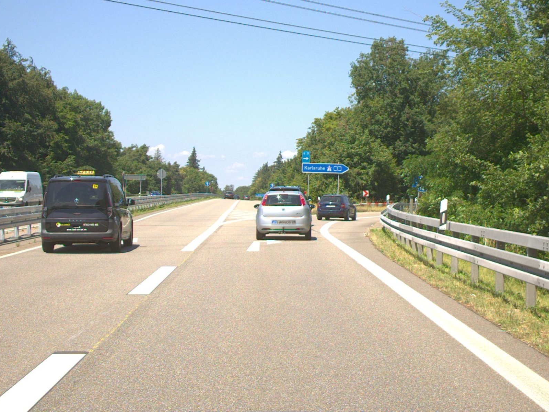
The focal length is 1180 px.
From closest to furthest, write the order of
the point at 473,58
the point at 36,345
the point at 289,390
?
the point at 289,390
the point at 36,345
the point at 473,58

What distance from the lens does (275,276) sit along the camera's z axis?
20.3 metres

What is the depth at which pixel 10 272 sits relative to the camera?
2113 cm

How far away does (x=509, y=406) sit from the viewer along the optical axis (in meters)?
8.25

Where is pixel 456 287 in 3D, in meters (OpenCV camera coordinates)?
(2.77, 1.23, 17.81)

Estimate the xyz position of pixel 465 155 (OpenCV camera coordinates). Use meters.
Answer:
(5.82, -1.52, 35.77)

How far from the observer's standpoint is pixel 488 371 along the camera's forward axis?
988cm

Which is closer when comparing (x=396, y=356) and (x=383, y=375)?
(x=383, y=375)

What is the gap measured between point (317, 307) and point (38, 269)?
8352 millimetres

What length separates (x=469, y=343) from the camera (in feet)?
38.3

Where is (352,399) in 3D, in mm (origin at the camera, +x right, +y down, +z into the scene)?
(566, 1387, 8475)

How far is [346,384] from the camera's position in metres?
9.15

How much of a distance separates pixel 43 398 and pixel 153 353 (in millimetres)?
2396

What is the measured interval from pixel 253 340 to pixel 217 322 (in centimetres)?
159

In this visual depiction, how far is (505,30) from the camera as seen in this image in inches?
1284

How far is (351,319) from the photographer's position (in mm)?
13797

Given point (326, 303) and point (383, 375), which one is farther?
point (326, 303)

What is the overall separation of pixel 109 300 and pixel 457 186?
2117cm

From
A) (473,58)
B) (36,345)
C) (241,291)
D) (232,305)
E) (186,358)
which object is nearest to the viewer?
(186,358)

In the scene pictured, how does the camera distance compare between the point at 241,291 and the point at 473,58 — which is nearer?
the point at 241,291

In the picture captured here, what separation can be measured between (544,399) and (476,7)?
2587 centimetres

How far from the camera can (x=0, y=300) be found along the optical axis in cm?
1583

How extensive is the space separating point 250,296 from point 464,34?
61.9 ft
